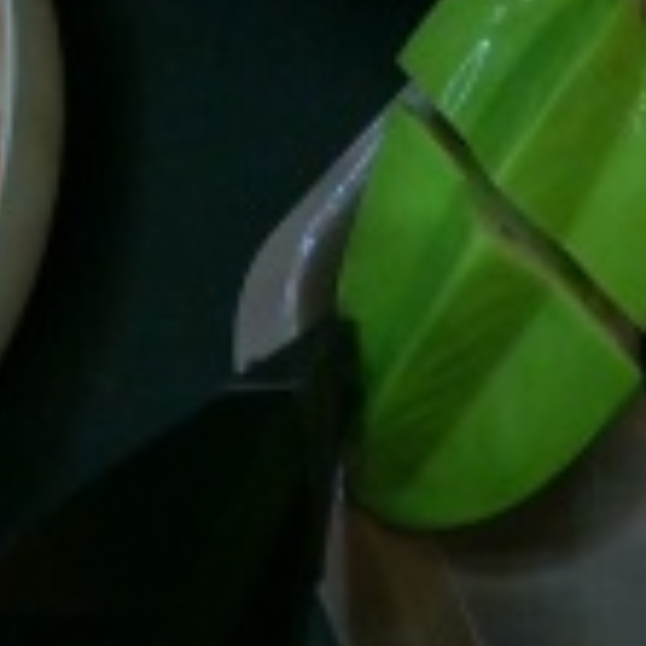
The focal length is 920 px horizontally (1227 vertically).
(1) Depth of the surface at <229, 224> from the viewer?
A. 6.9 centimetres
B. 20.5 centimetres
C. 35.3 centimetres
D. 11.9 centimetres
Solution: B.
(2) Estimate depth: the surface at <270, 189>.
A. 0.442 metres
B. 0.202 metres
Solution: B.
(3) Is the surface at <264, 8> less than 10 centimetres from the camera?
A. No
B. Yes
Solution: A.
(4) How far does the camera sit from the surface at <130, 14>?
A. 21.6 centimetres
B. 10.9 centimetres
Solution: A.
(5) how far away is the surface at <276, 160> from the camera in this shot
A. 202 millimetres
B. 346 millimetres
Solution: A.
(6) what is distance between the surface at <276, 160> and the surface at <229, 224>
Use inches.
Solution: 0.6 inches
